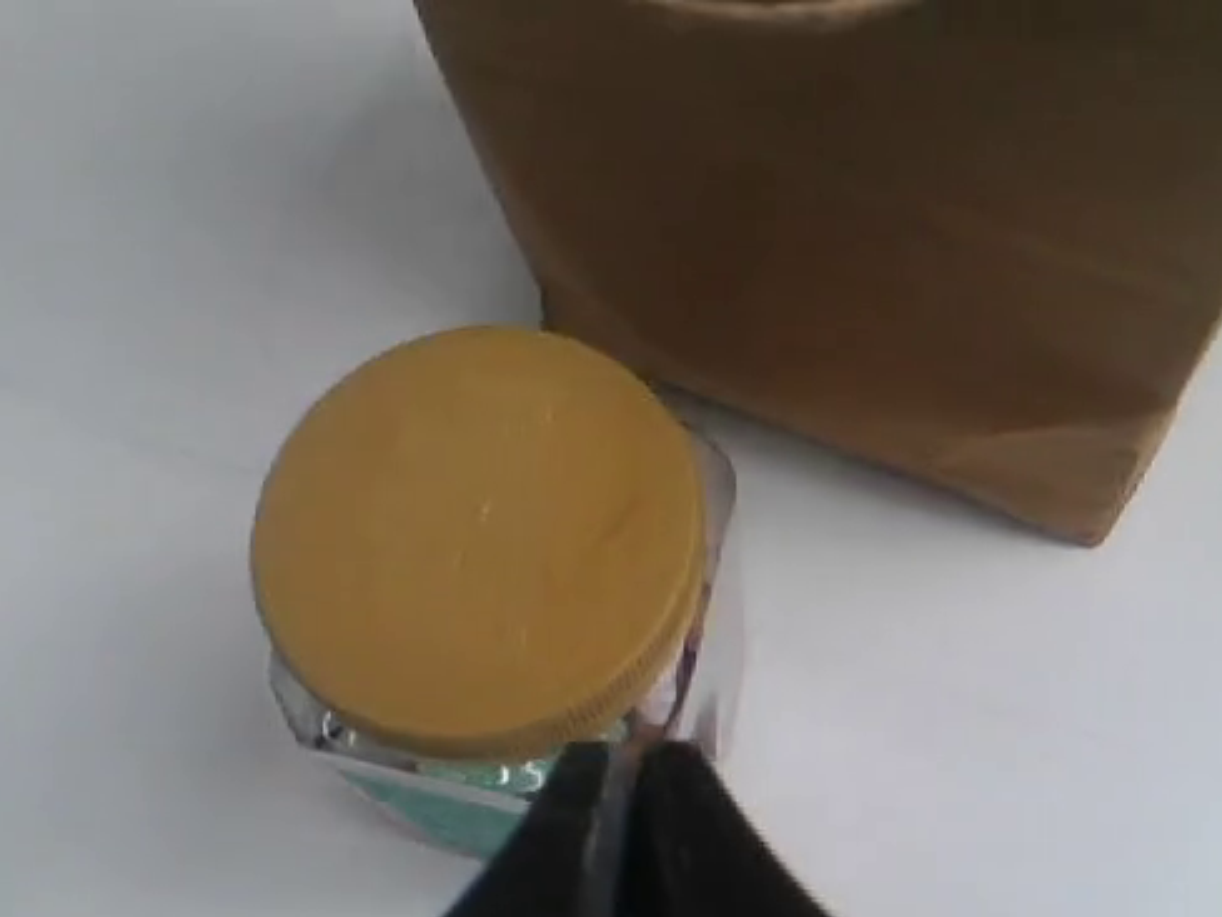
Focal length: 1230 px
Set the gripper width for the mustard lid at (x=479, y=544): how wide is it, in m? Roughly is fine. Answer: 0.09 m
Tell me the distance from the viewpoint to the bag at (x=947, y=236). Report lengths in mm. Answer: 306 mm
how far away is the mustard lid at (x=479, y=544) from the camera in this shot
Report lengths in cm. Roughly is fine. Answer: 25 cm
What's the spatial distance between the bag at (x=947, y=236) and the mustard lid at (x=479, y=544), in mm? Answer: 144 mm
